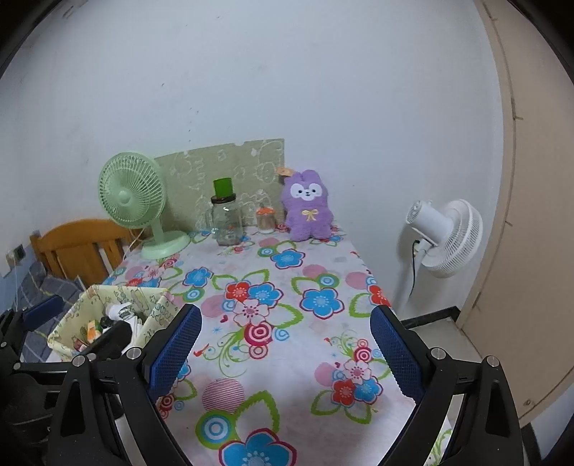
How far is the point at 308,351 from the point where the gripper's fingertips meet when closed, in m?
0.210

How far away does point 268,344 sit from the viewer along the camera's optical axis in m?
0.315

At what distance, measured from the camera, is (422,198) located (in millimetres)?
739

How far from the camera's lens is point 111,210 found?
1.523 feet

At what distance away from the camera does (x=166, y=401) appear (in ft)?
0.704

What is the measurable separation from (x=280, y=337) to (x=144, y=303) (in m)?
0.230

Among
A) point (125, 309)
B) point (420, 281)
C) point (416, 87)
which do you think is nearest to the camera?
point (125, 309)

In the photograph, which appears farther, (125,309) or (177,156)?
(177,156)

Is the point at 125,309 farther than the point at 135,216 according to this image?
No

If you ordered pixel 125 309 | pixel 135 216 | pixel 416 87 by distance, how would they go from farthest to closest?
pixel 416 87 → pixel 135 216 → pixel 125 309

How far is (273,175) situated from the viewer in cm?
68.7

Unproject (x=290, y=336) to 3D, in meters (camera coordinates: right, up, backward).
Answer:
(0.009, -0.143, -0.328)

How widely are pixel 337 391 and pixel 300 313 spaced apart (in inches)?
6.35

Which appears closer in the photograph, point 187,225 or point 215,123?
point 215,123

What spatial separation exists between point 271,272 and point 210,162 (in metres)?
0.421

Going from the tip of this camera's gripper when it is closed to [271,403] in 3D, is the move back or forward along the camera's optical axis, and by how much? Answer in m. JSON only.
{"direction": "forward", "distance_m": 0.096}

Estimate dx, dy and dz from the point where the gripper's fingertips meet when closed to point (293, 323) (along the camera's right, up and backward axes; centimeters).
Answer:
(1.3, -9.4, -22.2)

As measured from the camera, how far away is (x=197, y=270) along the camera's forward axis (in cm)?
51.5

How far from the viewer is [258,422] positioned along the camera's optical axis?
0.201 metres

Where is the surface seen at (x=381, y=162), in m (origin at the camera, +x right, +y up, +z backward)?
(0.334, 0.289, -0.676)

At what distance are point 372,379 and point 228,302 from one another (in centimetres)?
29.0

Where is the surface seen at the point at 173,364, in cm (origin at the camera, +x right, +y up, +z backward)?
(-4.8, -5.2, -7.7)

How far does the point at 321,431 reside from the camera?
0.185m

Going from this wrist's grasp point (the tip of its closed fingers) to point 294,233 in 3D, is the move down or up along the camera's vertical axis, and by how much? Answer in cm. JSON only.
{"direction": "up", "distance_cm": 7.1}

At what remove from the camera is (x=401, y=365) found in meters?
0.073

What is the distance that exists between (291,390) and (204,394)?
0.117m

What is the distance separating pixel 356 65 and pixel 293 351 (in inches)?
31.91
